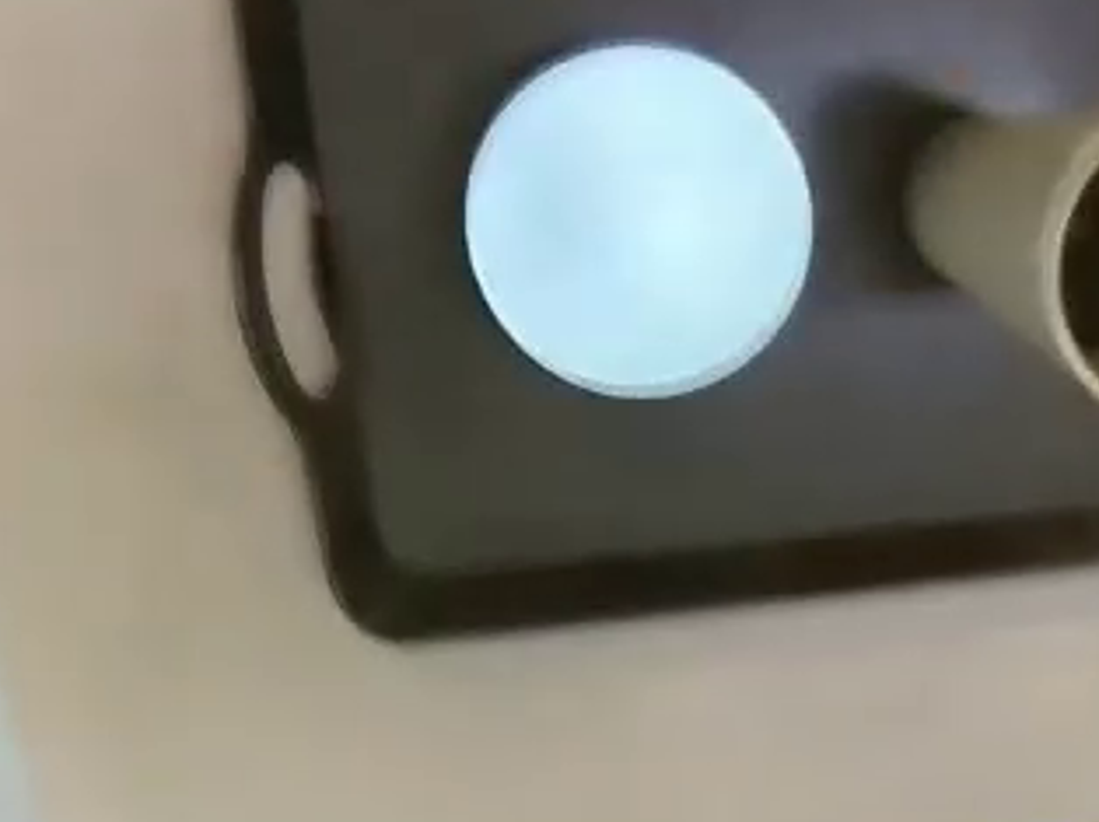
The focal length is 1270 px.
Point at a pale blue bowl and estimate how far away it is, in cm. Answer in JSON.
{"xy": [638, 208], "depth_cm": 41.8}
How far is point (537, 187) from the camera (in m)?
0.413
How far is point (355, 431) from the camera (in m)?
0.485
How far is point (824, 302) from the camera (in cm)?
47.4
